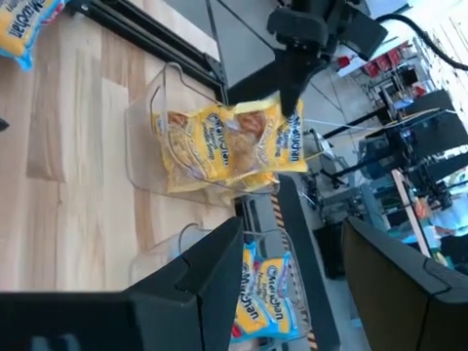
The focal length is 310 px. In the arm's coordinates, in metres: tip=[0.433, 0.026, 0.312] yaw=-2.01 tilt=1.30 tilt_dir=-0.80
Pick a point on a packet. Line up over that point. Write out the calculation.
Packet: at (9, 20)
Where the gripper would land: left of the image
Error right in the image ≈ -0.155 m, after correcting for the viewing angle (in raw pixels, the point is right of the landing spot)
Error up in the image ≈ 0.294 m
Image right, in the arm's axes = (cos(yaw), sin(yaw)) = (cos(-2.01), sin(-2.01)) = (-0.425, -0.905)
Image up, in the arm's axes = (-sin(yaw), cos(yaw)) = (0.905, -0.425)
Move = error right * image right + error up * image up = -0.155 * (-0.425, -0.905) + 0.294 * (0.905, -0.425) = (0.332, 0.015) m
New position = tip + move = (0.433, 0.026) + (0.332, 0.015) = (0.765, 0.041) m
Length of the move = sqrt(0.332^2 + 0.015^2) = 0.332 m
Lined up before moving (within 0.02 m)? 0.332 >= 0.02, so no
